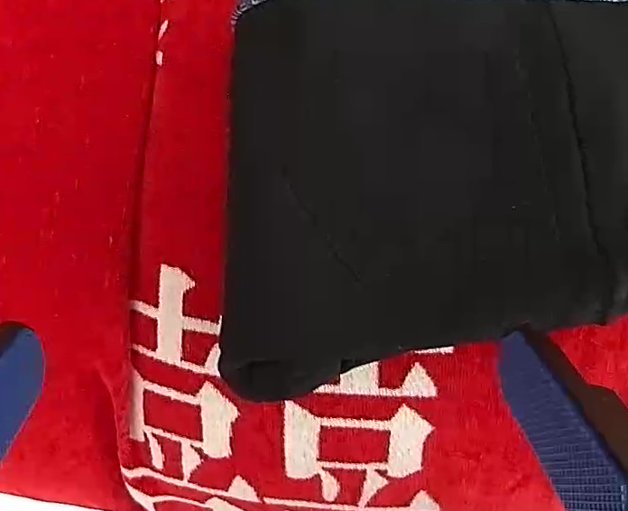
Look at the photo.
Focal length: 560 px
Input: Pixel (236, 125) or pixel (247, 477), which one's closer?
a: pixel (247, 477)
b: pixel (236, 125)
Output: b
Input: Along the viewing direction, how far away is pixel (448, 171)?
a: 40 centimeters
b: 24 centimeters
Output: b
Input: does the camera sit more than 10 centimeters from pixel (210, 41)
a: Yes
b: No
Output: a
